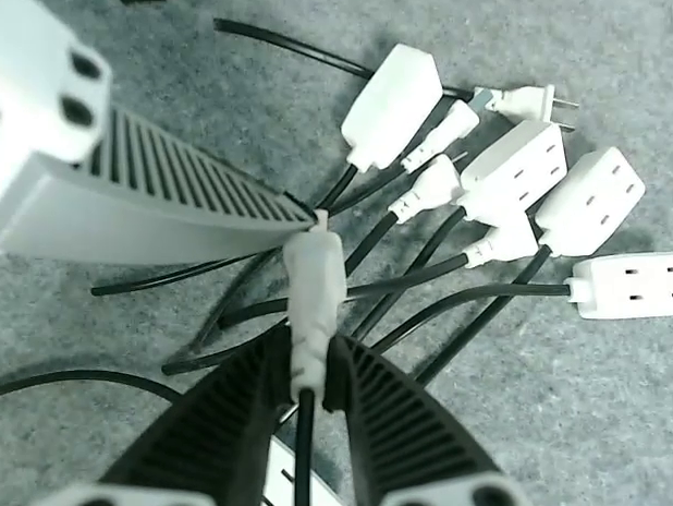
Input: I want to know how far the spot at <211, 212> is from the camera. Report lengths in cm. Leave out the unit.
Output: 9.9
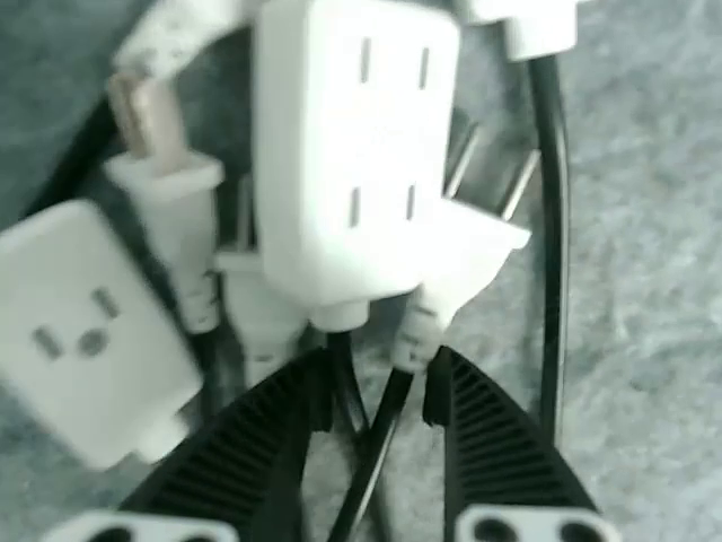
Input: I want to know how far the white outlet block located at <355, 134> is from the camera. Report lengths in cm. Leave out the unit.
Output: 8.2
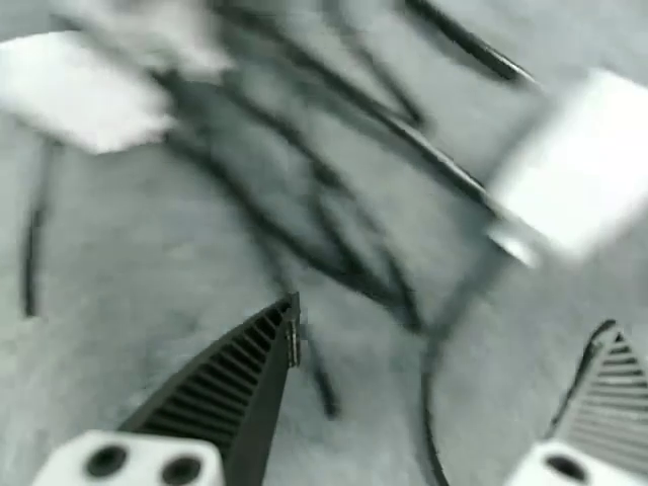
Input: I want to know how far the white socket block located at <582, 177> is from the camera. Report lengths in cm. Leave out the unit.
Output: 14.6
